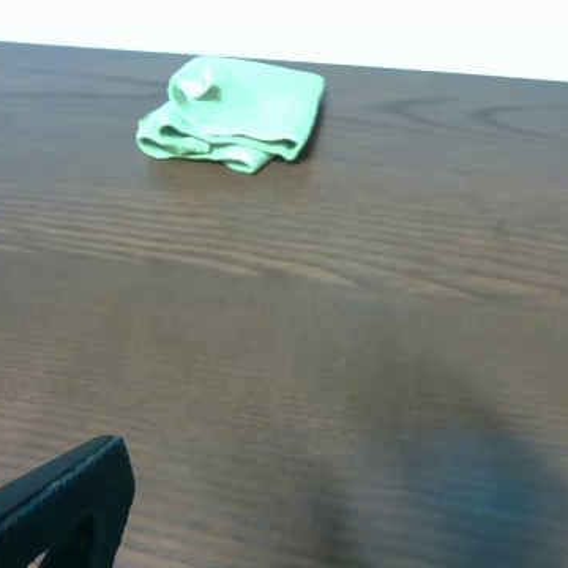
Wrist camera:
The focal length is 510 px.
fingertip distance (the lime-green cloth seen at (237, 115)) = 0.386 m.
